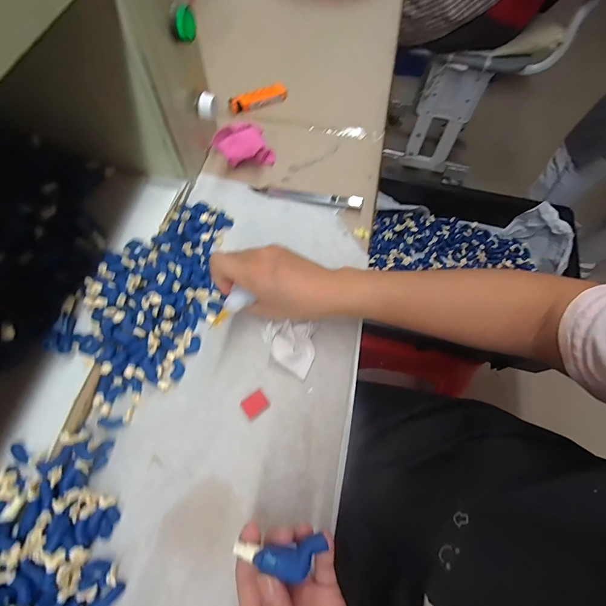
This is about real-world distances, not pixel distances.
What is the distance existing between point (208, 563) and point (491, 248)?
67.3 centimetres

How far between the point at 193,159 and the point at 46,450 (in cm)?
33.0

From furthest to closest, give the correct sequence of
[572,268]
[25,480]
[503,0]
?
[503,0]
[572,268]
[25,480]

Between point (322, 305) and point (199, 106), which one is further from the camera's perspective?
point (199, 106)

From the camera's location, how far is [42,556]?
0.250 m

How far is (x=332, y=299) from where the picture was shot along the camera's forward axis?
1.020 ft

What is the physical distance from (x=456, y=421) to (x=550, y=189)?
33.30 inches

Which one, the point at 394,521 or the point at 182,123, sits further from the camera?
the point at 182,123

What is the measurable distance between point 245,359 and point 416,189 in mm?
511

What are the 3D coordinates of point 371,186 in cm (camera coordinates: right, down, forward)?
(8.4, -14.3, 43.3)

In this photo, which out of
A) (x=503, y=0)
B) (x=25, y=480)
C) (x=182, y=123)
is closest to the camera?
(x=25, y=480)

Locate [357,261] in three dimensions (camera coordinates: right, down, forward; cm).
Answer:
(6.0, -4.6, 38.9)

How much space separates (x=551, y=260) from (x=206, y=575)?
27.04 inches

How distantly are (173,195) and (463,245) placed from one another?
0.537 m

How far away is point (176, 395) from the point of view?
12.69 inches

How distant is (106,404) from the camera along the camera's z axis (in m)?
0.314

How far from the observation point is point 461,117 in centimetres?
111.6

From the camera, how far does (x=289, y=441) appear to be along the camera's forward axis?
309 mm

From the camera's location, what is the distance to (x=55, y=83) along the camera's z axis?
36.2cm

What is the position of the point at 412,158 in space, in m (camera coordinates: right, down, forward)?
(0.406, -0.536, 1.302)

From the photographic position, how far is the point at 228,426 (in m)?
0.313

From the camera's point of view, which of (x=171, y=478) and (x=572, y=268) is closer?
(x=171, y=478)

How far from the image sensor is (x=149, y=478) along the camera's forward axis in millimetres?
294
